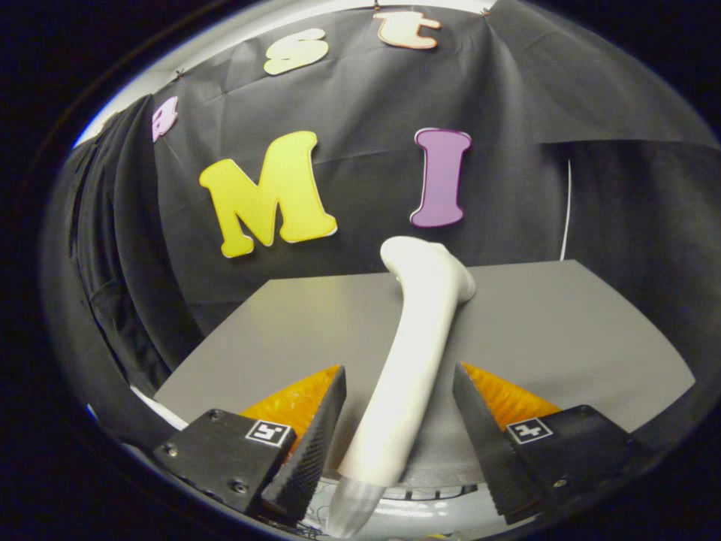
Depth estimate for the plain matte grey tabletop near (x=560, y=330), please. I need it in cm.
The camera is 15.1 centimeters from the plain matte grey tabletop near (x=560, y=330).
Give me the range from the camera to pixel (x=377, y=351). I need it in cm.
Depth: 19.0 centimeters.
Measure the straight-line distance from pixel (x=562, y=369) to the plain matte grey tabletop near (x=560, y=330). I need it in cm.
About 5.1 centimeters, straight-line.
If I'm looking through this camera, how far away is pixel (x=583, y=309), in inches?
6.4 inches.
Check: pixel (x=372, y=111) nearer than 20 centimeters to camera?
no
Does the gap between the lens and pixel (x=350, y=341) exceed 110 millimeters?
yes
